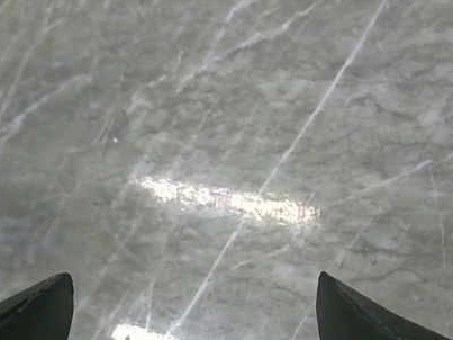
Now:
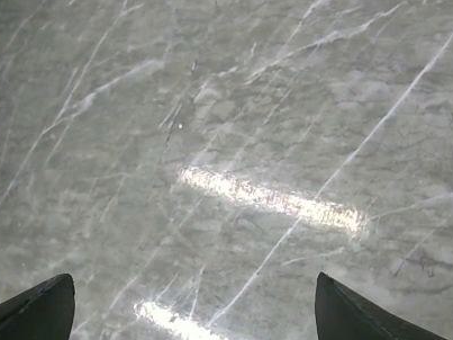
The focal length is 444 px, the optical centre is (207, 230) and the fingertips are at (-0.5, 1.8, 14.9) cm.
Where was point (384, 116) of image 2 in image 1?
[313, 112]
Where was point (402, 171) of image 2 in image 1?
[336, 164]
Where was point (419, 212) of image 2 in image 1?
[356, 202]
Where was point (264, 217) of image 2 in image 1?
[209, 224]
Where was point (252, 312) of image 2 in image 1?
[206, 320]
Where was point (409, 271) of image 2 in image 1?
[353, 261]
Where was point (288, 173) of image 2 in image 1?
[227, 177]
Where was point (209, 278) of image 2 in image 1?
[160, 291]
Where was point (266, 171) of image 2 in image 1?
[206, 177]
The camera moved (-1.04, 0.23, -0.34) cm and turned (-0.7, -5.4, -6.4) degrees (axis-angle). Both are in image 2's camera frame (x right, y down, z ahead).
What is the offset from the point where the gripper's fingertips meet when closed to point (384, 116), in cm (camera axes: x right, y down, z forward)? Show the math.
Same point in image 1: (313, 112)
Lens distortion: small, but the shift is too small to rely on once the turn is undone
Estimated depth ~ 31.0 cm
Right of the camera ~ 12.5 cm
Down from the camera ~ -8.1 cm
From the fingertips = (right, down, depth) - fingertips = (12.5, -8.1, 31.0) - (-0.5, 1.8, 14.9) = (13.0, -9.9, 16.1) cm
Between the fingers? no
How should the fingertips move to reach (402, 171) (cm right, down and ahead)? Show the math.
Same point in image 1: (336, 164)
Lens distortion: small, but the shift is too small to rely on once the turn is undone
Estimated depth ~ 29.8 cm
Right of the camera = (x - centre x) * depth / focal length = (402 - 207) * 29.8 / 444 = 13.1 cm
Down from the camera = (y - centre y) * depth / focal length = (171 - 230) * 29.8 / 444 = -4.0 cm
From the fingertips = (right, down, depth) - fingertips = (13.1, -4.0, 29.8) - (-0.5, 1.8, 14.9) = (13.6, -5.8, 14.9) cm
Between the fingers? no
